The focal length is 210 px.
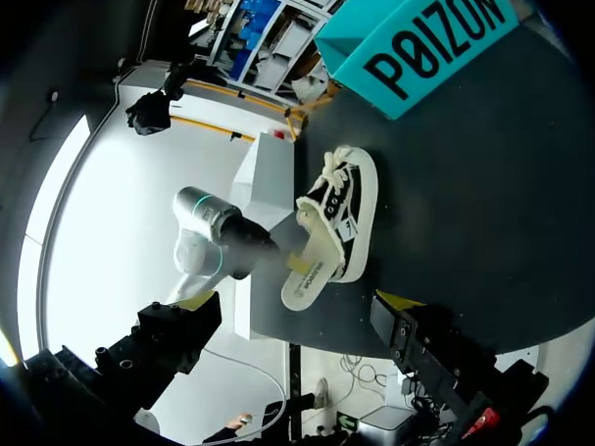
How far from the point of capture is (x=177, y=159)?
1719 mm

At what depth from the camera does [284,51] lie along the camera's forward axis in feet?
5.172

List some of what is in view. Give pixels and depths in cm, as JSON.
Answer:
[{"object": "shoe", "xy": [345, 200], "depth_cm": 33.8}]

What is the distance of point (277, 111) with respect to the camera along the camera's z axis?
7.021 ft

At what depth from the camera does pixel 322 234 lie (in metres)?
0.351

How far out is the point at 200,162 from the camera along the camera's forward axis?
71.99 inches

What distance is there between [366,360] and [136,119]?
2.400 m

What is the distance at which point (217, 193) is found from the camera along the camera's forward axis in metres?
1.824

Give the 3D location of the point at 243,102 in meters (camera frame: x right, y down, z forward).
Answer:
(-0.623, -1.396, 2.052)

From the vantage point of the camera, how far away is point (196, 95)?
5.862ft

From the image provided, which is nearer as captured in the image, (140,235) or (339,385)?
(339,385)

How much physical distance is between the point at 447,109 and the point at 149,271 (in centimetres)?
185.3

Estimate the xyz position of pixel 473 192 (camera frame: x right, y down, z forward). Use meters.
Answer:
(0.226, -0.039, 0.192)

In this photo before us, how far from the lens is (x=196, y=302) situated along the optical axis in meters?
0.089

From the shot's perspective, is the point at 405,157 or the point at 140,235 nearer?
the point at 405,157

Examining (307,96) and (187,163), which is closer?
(187,163)

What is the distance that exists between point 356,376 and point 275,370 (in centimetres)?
80.9

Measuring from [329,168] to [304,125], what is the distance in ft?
7.091
